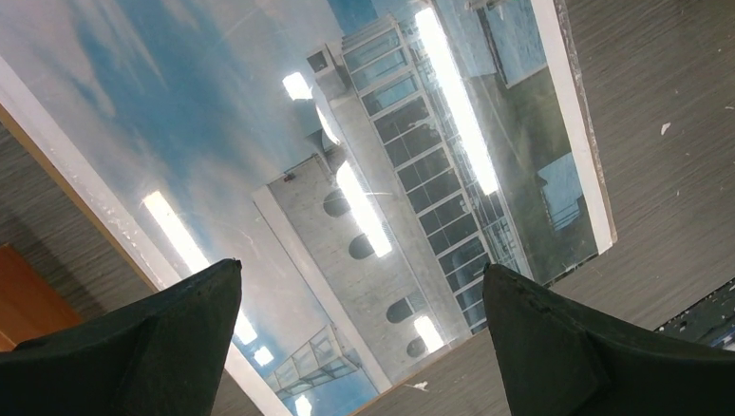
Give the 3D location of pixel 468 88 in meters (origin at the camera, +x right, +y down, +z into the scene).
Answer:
(0.064, -0.075, 0.261)

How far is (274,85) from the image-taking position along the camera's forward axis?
229 millimetres

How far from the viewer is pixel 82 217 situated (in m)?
0.22

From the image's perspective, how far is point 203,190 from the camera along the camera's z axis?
0.24m

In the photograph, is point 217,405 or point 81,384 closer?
point 81,384

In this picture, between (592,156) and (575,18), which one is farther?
(592,156)

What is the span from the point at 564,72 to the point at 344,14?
155mm

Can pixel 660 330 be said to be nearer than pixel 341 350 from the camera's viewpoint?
No

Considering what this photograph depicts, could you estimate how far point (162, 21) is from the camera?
0.21m

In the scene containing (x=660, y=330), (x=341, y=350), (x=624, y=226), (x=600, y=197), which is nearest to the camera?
(x=341, y=350)

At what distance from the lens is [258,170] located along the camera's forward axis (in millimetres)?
241

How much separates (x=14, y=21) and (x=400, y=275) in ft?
0.82

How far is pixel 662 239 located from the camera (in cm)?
35.6

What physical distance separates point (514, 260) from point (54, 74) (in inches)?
12.02

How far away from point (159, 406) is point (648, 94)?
1.182 feet

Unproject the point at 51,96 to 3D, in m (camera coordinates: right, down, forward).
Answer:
(-0.156, -0.055, 0.202)

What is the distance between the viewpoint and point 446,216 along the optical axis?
28.3 centimetres

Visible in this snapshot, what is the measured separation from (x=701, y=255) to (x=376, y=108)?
345 millimetres

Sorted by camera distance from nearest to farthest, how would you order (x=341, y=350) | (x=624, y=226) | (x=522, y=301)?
(x=522, y=301) → (x=341, y=350) → (x=624, y=226)

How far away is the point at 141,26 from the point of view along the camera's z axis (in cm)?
20.4

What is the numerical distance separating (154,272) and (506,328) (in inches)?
8.11

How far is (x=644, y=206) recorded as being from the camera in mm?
339

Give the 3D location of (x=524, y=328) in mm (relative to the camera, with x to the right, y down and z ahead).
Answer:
(42, 32, 109)
